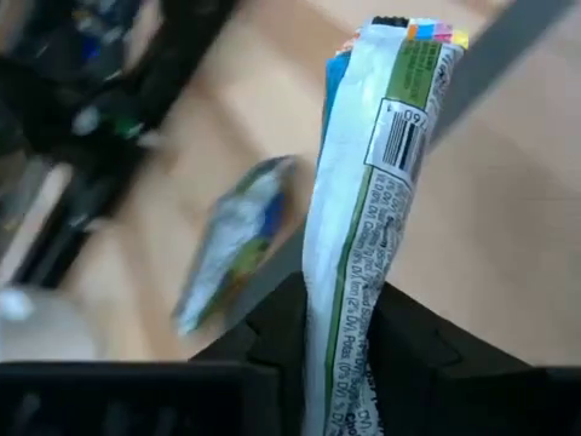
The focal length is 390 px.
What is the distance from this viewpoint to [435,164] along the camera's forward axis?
0.564ft

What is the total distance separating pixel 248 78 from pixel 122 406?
0.27 m

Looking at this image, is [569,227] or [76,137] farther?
[76,137]

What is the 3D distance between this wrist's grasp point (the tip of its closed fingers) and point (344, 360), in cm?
3.7

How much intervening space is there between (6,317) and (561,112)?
0.39 meters

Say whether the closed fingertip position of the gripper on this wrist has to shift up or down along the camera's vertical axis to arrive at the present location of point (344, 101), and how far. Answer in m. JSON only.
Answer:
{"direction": "up", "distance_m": 0.046}

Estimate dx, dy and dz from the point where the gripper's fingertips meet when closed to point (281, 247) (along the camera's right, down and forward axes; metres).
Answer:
(-0.017, -0.003, 0.113)

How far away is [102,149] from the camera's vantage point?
0.35m

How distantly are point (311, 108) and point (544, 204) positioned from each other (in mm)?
135

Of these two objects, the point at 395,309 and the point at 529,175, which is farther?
the point at 529,175

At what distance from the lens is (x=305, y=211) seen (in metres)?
0.22

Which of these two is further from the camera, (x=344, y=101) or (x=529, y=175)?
(x=529, y=175)

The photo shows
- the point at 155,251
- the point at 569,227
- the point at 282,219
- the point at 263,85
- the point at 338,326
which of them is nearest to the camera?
the point at 338,326

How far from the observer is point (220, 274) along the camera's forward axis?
22.5 cm

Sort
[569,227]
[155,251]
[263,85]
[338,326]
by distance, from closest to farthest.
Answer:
[338,326] < [569,227] < [263,85] < [155,251]

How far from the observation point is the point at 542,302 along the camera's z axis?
0.13 metres

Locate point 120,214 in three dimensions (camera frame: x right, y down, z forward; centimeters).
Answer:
(-15.9, -0.3, 37.0)

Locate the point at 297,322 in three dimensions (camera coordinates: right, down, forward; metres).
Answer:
(0.001, 0.020, 0.074)

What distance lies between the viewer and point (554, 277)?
0.13 m

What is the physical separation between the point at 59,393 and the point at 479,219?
154 mm

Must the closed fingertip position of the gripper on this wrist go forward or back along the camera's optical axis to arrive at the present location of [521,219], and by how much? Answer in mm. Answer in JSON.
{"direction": "forward", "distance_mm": 35}

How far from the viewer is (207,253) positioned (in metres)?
0.23

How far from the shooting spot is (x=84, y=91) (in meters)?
0.34

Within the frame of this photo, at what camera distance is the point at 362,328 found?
7.4 centimetres

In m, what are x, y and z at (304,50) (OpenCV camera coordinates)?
(0.009, -0.106, 0.247)

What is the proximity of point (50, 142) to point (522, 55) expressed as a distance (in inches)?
13.27

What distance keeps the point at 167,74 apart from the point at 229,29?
0.07 metres
